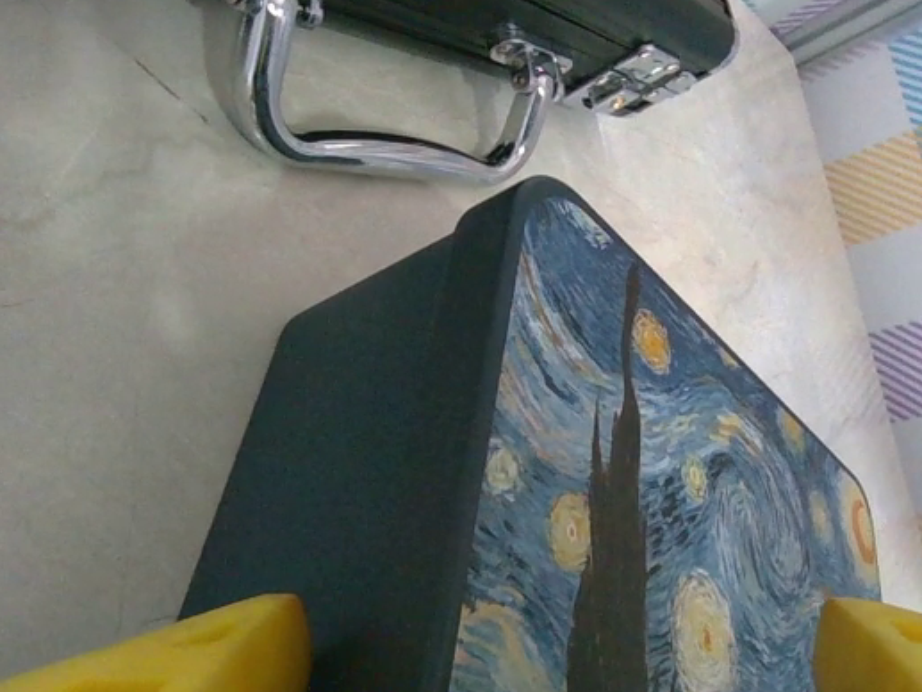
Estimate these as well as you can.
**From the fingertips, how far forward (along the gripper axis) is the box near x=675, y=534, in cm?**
3.2 cm.

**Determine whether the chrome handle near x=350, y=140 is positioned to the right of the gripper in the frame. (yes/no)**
No.

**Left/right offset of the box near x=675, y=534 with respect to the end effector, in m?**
0.020 m to the right.

